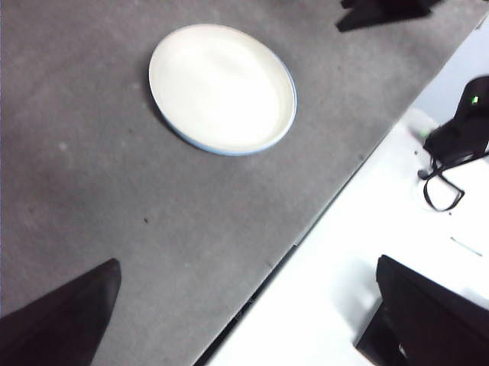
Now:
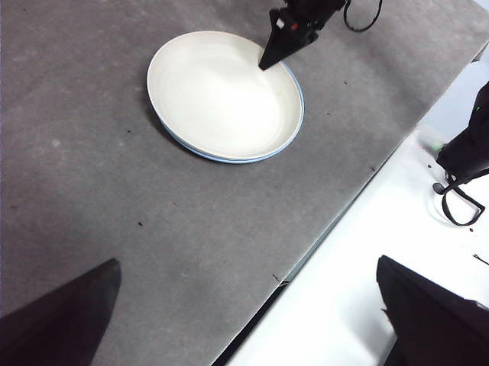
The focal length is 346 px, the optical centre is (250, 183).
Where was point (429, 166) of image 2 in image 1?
[416, 153]
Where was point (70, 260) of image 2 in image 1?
[86, 256]
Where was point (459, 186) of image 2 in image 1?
[443, 172]
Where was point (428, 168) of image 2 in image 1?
[414, 154]
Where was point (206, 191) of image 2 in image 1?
[205, 187]
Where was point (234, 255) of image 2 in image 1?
[231, 246]
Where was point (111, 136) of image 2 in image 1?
[113, 137]
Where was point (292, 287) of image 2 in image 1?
[283, 273]
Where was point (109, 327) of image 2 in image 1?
[124, 313]
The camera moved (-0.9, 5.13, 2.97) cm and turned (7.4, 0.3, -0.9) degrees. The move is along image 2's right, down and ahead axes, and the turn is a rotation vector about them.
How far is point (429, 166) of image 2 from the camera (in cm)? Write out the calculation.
Match in image 1: (416, 153)
Lens distortion: small
Without the rotation = (416, 153) rotated by (-7.4, -0.3, 0.9) degrees = (413, 200)
Shift in y = 200 - 166 = 34 px
Pixels from centre = 200 - 183 = 17 px
Depth = (focal length * move down - pixels from centre * move ahead) / shift = (346 * 5.13 - 17 * 2.97) / 34 = (1774.98 - 50.49) / 34 = 1724.49 / 34 = 50.7 cm
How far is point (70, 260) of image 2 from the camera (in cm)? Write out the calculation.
Match in image 1: (86, 256)
Lens distortion: small
Without the rotation = (86, 256) rotated by (-7.4, -0.3, 0.9) degrees = (76, 302)
Shift in y = 302 - 260 = 42 px
Pixels from centre = 302 - 183 = 119 px
Depth = (focal length * move down - pixels from centre * move ahead) / shift = (346 * 5.13 - 119 * 2.97) / 42 = (1774.98 - 353.43) / 42 = 1421.55 / 42 = 33.8 cm
